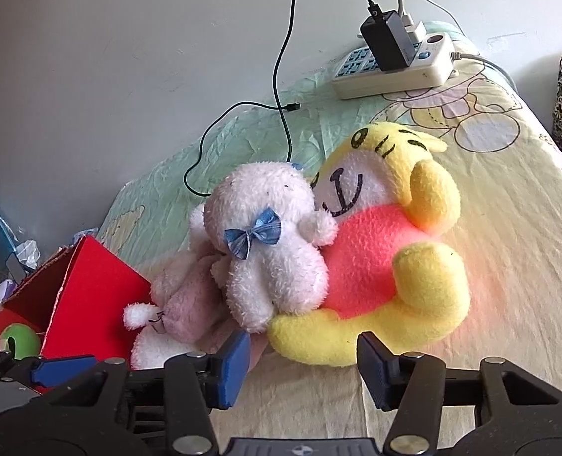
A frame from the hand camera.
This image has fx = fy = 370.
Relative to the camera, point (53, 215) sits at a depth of 90 cm.
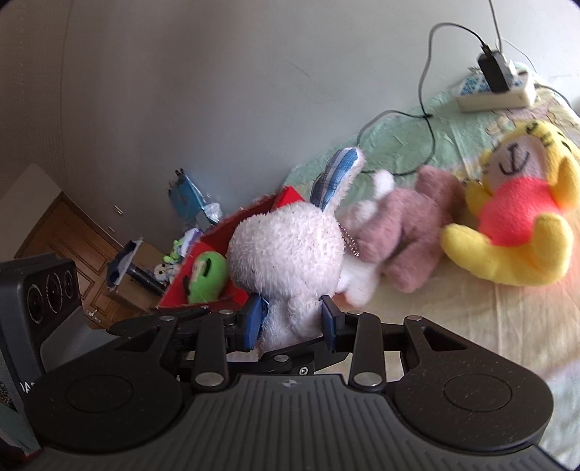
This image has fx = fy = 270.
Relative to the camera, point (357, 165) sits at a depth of 15 cm.
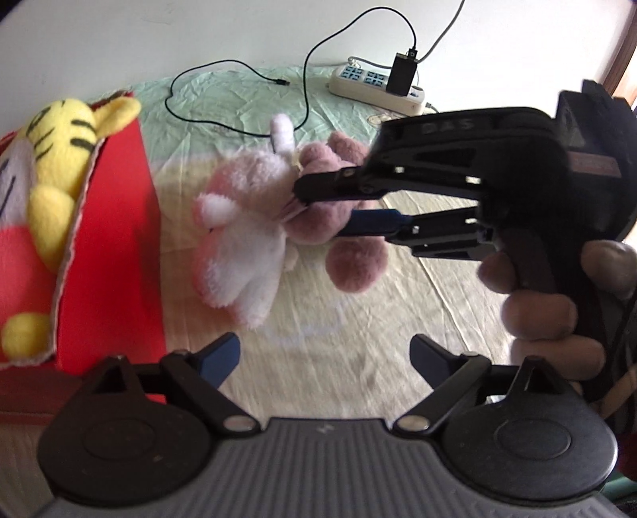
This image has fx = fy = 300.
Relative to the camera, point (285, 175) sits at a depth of 20 cm.
